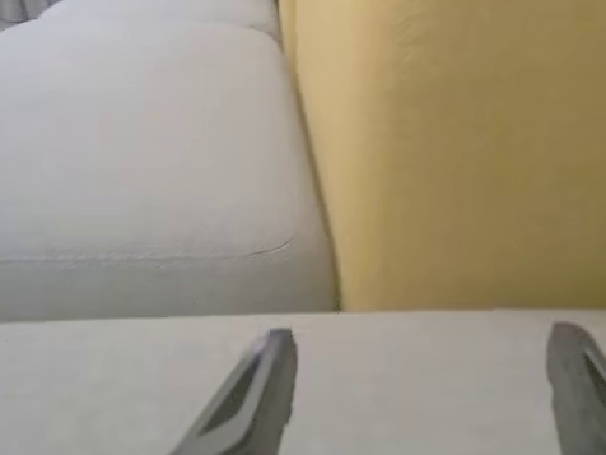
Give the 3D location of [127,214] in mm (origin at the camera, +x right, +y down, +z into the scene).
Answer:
(-147, -9, 575)

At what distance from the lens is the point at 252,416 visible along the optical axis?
8.6cm

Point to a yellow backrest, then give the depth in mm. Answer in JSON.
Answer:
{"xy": [527, 41], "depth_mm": 416}

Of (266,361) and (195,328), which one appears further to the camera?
(195,328)

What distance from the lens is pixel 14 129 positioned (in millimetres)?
715

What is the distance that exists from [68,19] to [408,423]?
132.5 centimetres

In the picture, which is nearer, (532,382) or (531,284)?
(532,382)

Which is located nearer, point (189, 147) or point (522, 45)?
point (522, 45)

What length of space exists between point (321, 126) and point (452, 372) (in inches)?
18.53

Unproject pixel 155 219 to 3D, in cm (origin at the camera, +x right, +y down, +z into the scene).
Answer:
(-12.4, -0.5, 57.3)

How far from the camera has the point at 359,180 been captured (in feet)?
1.709

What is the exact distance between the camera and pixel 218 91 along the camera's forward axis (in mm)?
941

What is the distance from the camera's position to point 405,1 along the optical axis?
430 millimetres

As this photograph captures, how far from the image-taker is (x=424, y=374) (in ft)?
1.079

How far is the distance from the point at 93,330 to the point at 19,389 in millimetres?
62

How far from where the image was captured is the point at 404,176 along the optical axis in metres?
0.474

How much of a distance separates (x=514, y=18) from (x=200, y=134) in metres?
0.424

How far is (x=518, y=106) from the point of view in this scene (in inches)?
17.00
